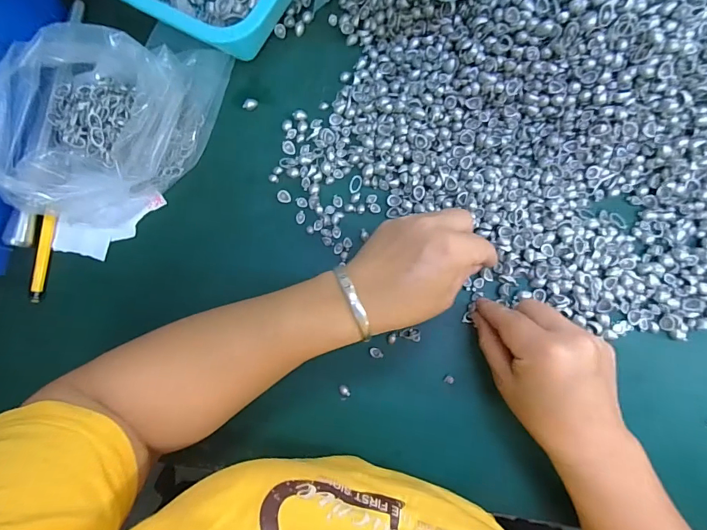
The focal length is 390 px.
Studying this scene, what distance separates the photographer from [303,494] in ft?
0.710

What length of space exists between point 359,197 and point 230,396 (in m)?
0.190

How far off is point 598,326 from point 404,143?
220mm

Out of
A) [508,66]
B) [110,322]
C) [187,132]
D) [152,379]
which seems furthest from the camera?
[110,322]

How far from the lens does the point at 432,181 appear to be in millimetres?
339

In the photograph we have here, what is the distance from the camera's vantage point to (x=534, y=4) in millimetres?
299

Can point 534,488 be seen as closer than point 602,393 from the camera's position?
No

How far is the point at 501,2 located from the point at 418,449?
1.189 ft

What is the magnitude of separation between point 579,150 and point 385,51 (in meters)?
0.191

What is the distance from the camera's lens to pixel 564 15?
29.9cm

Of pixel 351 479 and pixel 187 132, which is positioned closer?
pixel 351 479

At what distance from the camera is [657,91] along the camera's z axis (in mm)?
308

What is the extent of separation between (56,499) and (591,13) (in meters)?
0.449

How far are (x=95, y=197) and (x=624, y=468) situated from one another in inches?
17.11

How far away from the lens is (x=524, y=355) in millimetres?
262

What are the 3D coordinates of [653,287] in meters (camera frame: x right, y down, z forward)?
(0.245, 0.018, 0.328)

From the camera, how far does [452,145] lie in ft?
1.122

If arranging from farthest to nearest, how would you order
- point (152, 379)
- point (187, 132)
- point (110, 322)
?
point (110, 322), point (187, 132), point (152, 379)

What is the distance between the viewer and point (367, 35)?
357mm

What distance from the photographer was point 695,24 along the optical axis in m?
0.291

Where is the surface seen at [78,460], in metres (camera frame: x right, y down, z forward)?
(-0.135, 0.095, 0.191)

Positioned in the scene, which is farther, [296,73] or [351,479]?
[296,73]

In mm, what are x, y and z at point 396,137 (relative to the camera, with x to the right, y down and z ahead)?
(37, -113, 341)
